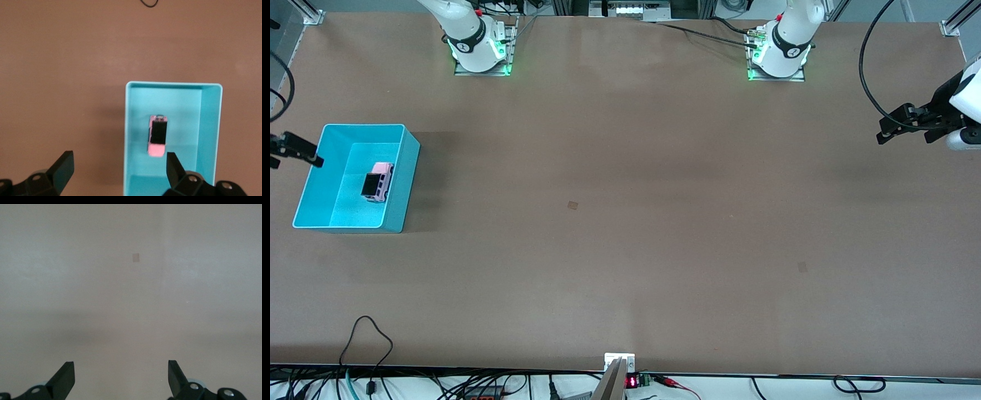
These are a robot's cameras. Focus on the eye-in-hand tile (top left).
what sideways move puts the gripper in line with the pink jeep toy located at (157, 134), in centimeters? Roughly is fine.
Right 9 centimeters
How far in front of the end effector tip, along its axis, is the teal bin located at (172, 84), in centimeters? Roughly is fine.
25 centimeters
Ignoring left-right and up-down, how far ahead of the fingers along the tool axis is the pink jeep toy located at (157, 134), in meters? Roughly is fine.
0.28 meters
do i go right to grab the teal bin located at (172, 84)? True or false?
True
